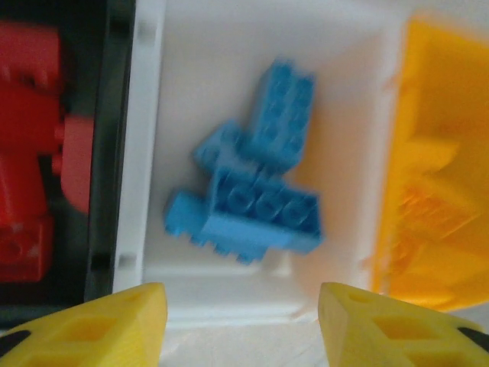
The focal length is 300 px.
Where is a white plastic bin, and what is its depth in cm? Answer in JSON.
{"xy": [219, 42], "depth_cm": 17.9}
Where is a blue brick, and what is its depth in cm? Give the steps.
Location: (273, 141)
Endpoints: (267, 165), (296, 70)
Size in pixels = sqrt((296 - 267)**2 + (165 - 70)**2) = 99 px
True size ~ 6.0 cm
Distance from the camera = focal length * true size / size in pixels = 300 * 6.0 / 99 = 18.2 cm
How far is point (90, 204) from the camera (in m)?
0.113
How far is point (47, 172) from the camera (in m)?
0.164
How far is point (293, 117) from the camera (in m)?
0.174
